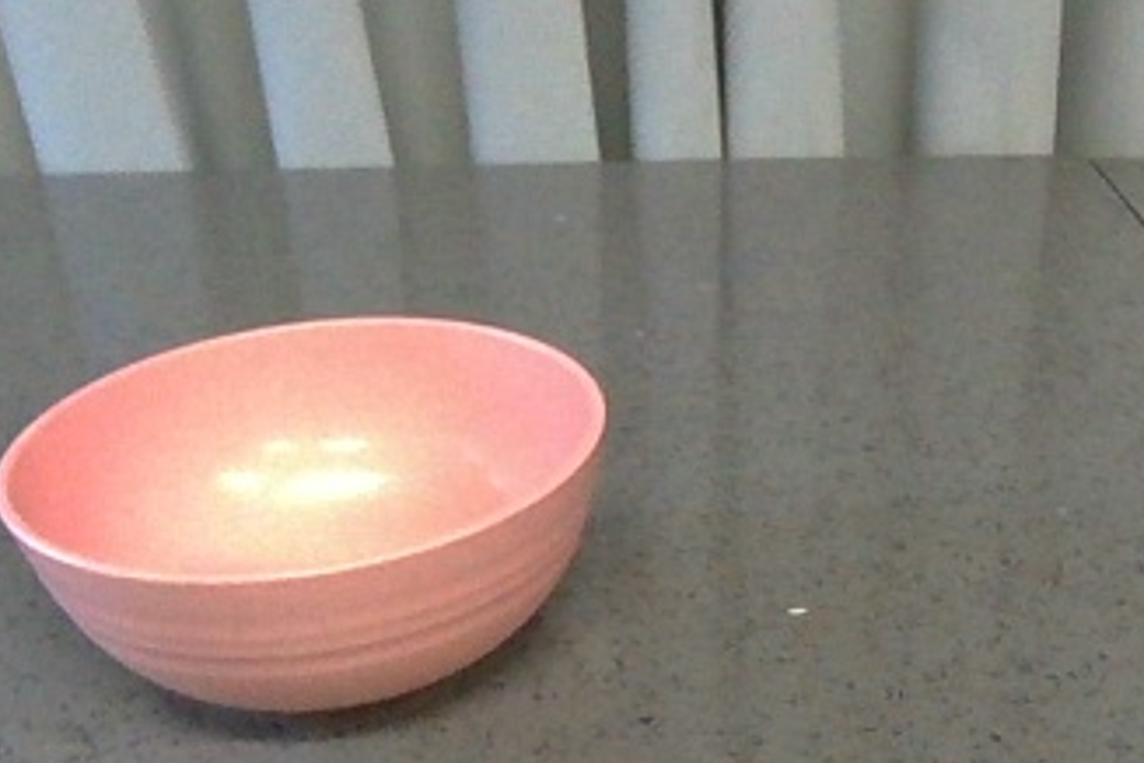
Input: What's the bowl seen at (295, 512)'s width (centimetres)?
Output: 12.4 cm
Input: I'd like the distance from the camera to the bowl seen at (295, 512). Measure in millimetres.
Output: 386 mm
